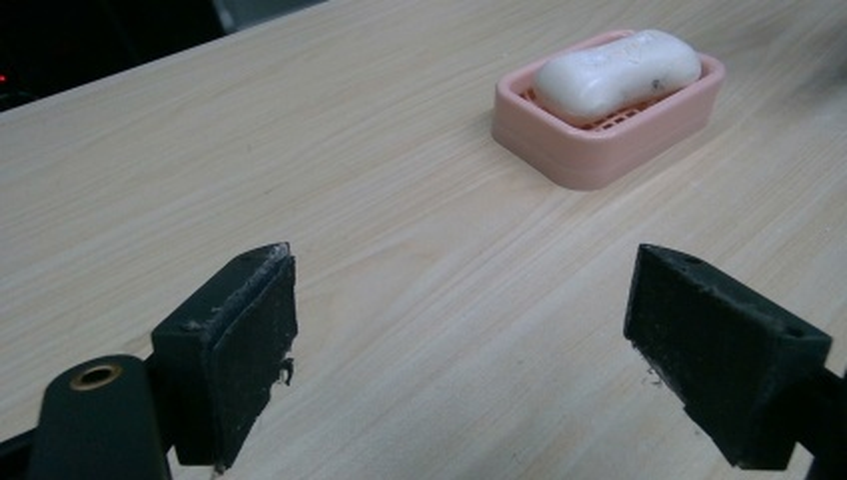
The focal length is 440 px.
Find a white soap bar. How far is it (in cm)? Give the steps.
Position in the image: (608, 77)
Edges: (540, 100), (692, 49)
Span in the image = √((692 − 540)² + (100 − 49)²) = 160 px
Physical span ≈ 9.2 cm
Depth = focal length × physical span / span in the image = 440 × 9.2 / 160 = 25.3 cm
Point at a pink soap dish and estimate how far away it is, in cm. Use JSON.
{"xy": [586, 155], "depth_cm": 23.1}
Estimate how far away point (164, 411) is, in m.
0.066
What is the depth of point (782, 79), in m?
0.299
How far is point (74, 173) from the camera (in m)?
0.292
